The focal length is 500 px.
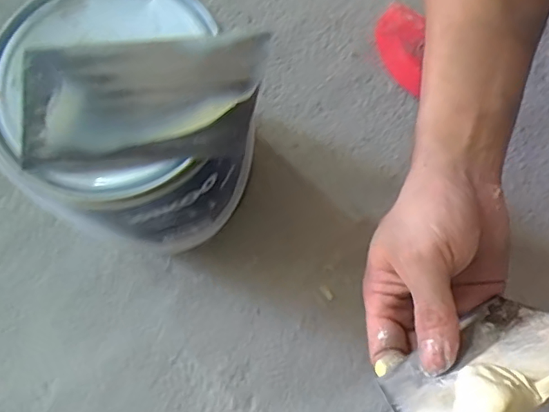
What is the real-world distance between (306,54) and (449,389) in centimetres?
33.0

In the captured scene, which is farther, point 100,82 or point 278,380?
point 278,380

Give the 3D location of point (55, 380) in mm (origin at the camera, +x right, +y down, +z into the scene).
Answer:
(-176, 140, 402)

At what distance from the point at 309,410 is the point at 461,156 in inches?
9.13

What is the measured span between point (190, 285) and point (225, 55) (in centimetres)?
20.7

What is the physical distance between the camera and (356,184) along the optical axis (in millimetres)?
443

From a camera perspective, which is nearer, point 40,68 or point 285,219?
point 40,68

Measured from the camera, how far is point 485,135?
1.007 feet

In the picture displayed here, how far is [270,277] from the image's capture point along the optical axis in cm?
42.2

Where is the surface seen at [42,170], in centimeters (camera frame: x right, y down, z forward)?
(-13.0, -2.0, 28.1)

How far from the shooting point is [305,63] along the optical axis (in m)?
0.474

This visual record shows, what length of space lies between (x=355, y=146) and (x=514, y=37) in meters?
0.160

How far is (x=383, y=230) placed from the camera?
29.5cm

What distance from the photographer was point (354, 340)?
410mm

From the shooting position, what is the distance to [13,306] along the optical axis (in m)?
0.418

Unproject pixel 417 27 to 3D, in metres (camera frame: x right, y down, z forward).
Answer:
(0.132, -0.165, 0.469)

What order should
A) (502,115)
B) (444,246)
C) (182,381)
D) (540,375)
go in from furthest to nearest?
1. (182,381)
2. (502,115)
3. (444,246)
4. (540,375)

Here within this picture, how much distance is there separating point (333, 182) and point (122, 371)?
236mm

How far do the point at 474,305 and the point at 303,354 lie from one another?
0.155 m

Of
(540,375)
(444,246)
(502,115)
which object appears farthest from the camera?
(502,115)

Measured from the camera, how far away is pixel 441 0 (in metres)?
0.342

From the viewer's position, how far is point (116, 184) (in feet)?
0.918

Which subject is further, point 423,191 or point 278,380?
point 278,380
